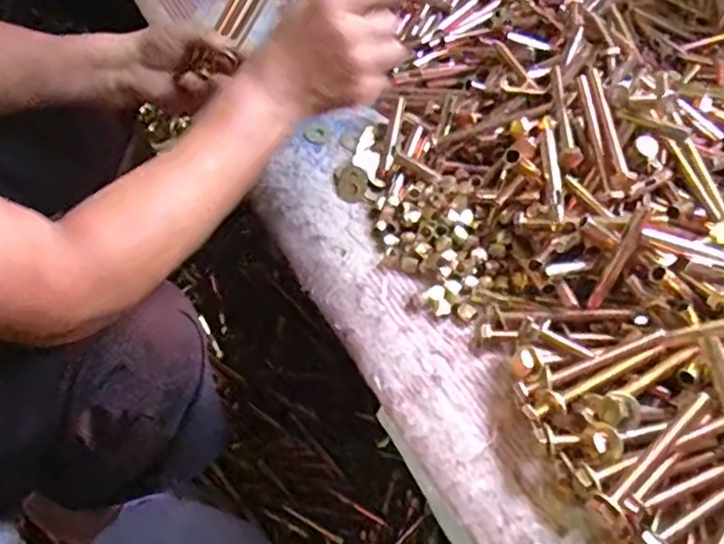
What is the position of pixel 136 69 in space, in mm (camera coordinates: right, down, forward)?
(-195, -175, 545)

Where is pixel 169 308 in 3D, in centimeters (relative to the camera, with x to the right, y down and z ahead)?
(-13.9, 2.6, 45.6)

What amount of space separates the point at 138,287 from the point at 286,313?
45.2cm

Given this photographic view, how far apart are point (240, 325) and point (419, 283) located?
41.5cm

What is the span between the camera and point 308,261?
0.526m

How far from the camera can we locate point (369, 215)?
1.788ft

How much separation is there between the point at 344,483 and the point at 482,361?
407mm

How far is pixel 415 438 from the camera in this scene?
433 millimetres

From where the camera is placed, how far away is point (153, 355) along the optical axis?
459mm

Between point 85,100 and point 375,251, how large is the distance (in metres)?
0.294

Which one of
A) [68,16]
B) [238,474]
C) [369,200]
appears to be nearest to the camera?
[369,200]

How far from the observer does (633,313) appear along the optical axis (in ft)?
1.486

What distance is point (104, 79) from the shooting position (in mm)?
550

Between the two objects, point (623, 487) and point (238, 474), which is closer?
point (623, 487)

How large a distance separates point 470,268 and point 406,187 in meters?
0.093

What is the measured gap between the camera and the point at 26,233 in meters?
0.369

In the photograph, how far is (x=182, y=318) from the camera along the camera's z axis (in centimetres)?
47.0

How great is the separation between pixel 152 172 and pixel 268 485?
50.1 cm

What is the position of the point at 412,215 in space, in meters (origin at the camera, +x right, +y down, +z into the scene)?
(0.041, -0.046, 0.520)

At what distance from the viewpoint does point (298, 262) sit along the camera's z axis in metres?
0.535

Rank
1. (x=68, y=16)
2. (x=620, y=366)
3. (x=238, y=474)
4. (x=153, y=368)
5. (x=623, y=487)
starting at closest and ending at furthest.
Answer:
(x=623, y=487)
(x=620, y=366)
(x=153, y=368)
(x=238, y=474)
(x=68, y=16)

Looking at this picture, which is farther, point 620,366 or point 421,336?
point 421,336

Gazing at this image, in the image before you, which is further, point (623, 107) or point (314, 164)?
point (314, 164)
